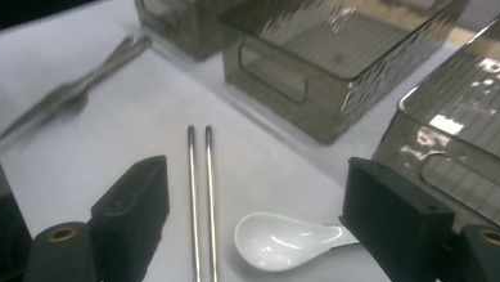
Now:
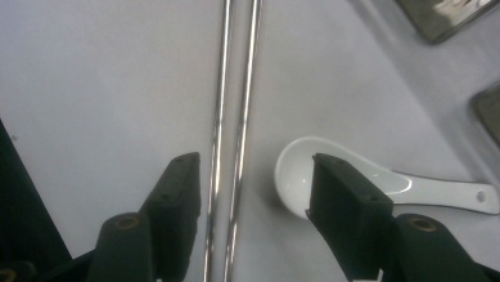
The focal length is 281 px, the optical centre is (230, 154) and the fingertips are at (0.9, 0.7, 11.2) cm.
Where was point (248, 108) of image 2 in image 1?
[213, 207]
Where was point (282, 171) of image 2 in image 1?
[240, 239]
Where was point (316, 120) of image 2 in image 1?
[263, 205]
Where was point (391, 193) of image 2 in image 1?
[325, 241]
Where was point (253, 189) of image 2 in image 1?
[226, 262]
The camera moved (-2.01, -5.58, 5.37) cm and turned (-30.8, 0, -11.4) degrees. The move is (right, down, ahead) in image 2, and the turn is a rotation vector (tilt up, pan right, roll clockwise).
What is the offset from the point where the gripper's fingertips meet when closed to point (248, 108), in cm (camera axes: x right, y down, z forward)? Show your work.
In image 1: (213, 207)
Lens distortion: small
Corrected for the turn = (213, 207) rotated by (30.8, 0, 11.4) degrees = (217, 47)
Parallax in y = 47 - 108 = -61 px
Pixels from centre = 47 - 154 = -107 px
Depth = (focal length * move down - pixels from centre * move ahead) / parallax = (281 * (-5.58) - (-107) * 5.37) / (-61) = (-1567.98 - (-574.59)) / (-61) = -993.39 / (-61) = 16.3 cm
Right of the camera = (x - centre x) * depth / focal length = (248 - 230) * 16.3 / 281 = 1.0 cm
Down from the camera = (y - centre y) * depth / focal length = (108 - 154) * 16.3 / 281 = -2.7 cm
Offset = (right, down, depth) - fingertips = (1.0, -2.7, 16.3) - (0.9, 0.7, 11.2) = (0.1, -3.4, 5.1) cm
Between the fingers? no
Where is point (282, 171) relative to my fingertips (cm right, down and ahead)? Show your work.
In image 1: (240, 239)
Lens distortion: small
Corrected for the turn = (240, 239) rotated by (30.8, 0, 11.4) degrees = (238, 85)
Parallax in y = 85 - 171 = -86 px
Pixels from centre = 85 - 154 = -69 px
Depth = (focal length * move down - pixels from centre * move ahead) / parallax = (281 * (-5.58) - (-69) * 5.37) / (-86) = (-1567.98 - (-370.53)) / (-86) = -1197.45 / (-86) = 13.9 cm
Right of the camera = (x - centre x) * depth / focal length = (282 - 230) * 13.9 / 281 = 2.6 cm
Down from the camera = (y - centre y) * depth / focal length = (171 - 154) * 13.9 / 281 = 0.8 cm
Offset = (right, down, depth) - fingertips = (2.6, 0.8, 13.9) - (0.9, 0.7, 11.2) = (1.7, 0.1, 2.7) cm
Between the fingers? no
